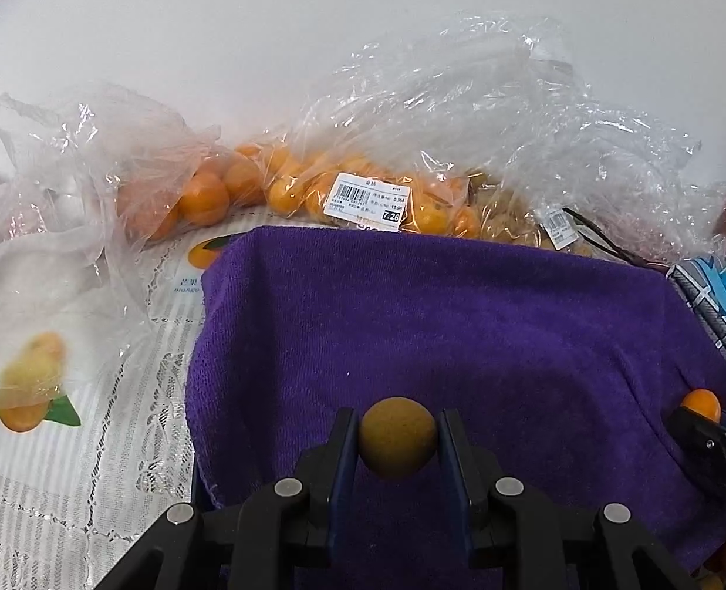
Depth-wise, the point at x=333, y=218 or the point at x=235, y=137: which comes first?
point at x=333, y=218
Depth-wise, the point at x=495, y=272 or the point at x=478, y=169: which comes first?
point at x=495, y=272
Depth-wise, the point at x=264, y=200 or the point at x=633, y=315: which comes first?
point at x=633, y=315
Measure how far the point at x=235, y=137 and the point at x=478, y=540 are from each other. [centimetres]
34.3
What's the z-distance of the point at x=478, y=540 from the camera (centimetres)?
5.9
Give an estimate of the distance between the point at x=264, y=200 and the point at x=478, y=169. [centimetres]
18.0
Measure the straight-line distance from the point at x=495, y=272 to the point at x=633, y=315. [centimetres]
12.3
